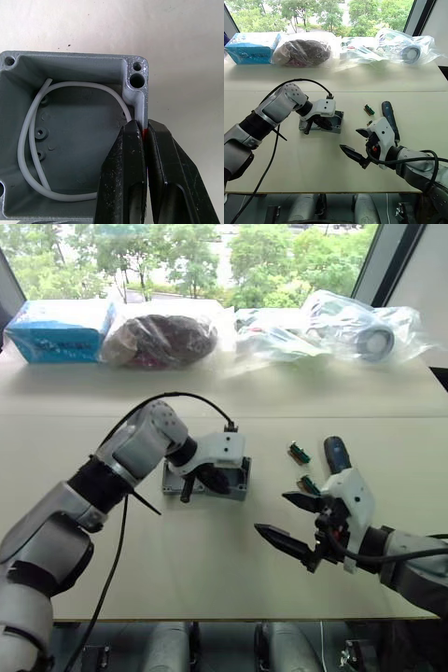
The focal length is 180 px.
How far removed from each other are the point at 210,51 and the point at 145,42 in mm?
49

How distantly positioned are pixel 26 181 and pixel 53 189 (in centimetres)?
1.6

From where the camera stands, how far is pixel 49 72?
10.6 centimetres

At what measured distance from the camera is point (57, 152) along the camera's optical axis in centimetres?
11.3

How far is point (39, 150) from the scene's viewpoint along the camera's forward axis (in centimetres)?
11.0

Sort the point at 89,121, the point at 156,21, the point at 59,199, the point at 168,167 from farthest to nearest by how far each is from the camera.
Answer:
the point at 156,21 > the point at 89,121 > the point at 59,199 > the point at 168,167

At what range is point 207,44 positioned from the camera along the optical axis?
0.133m

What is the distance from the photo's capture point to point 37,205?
0.091 meters

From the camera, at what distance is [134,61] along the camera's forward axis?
0.089 meters

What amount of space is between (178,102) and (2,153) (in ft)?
0.356

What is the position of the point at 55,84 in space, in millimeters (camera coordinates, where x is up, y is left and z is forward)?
(16, 34, 112)

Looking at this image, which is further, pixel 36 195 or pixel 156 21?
pixel 156 21

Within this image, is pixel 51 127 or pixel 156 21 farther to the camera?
pixel 156 21

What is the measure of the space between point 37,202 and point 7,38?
11.4 centimetres

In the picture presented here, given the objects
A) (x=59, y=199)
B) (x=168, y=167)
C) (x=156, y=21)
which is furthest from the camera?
(x=156, y=21)

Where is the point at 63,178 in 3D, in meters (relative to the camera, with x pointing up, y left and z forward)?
(-0.039, 0.029, 0.110)

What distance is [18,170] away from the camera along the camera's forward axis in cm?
9.8

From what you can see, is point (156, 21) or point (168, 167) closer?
point (168, 167)

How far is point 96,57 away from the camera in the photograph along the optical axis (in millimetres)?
88

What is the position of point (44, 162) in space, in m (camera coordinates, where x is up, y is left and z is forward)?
(-0.030, 0.040, 0.112)

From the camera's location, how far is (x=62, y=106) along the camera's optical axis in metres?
0.117

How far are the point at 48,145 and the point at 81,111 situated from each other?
0.028m

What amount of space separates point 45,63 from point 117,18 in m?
0.074
